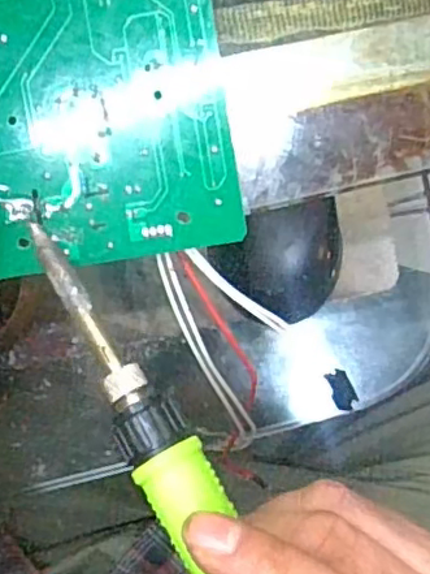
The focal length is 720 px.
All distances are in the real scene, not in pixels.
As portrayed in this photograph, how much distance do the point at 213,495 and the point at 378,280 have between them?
21.1 centimetres

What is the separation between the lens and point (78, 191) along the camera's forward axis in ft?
0.773

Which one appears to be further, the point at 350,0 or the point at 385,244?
the point at 385,244

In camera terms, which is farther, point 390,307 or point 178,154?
point 390,307

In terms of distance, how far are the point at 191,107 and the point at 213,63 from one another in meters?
0.015

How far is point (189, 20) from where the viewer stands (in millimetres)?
228

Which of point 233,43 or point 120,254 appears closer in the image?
point 120,254

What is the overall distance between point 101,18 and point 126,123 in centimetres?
3.3

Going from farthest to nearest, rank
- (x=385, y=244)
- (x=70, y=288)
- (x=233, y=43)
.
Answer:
(x=385, y=244)
(x=233, y=43)
(x=70, y=288)

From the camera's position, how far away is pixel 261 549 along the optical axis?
18.4cm

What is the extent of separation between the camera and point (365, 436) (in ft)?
1.741

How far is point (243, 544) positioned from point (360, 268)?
0.746 feet

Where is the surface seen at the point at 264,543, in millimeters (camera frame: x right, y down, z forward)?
(13, 66, 186)

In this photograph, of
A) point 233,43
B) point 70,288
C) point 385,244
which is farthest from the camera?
point 385,244

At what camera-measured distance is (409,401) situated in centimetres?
52.2

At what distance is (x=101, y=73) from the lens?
232 millimetres

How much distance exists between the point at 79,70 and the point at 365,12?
10.8cm

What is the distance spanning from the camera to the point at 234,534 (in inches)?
7.39

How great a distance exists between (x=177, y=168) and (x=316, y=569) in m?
0.126

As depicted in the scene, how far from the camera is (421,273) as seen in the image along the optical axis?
1.306 feet

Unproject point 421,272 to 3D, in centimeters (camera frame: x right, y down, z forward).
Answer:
(11.4, -0.8, 39.8)

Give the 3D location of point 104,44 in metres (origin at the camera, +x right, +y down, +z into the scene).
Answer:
(-0.035, -0.076, 0.231)

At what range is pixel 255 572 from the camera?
0.181m
